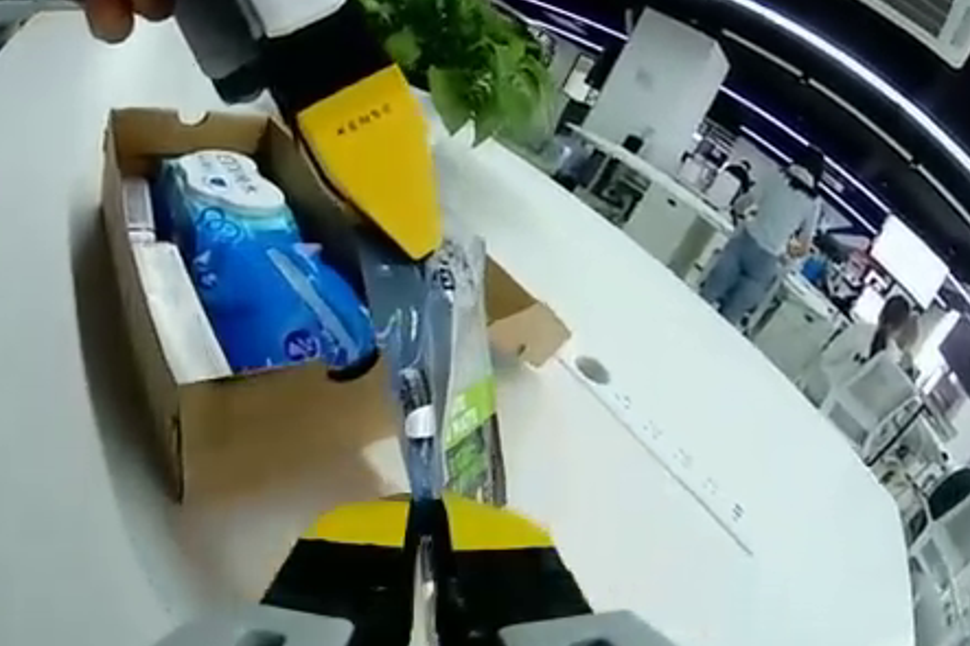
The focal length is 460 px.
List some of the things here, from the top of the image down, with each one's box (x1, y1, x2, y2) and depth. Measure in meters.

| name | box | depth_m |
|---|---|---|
| cardboard box | [101, 109, 569, 501] | 0.172 |
| blue plastic package | [153, 151, 374, 372] | 0.239 |
| white box | [123, 177, 155, 241] | 0.312 |
| white box | [131, 241, 230, 383] | 0.181 |
| white office chair | [751, 298, 834, 381] | 2.194 |

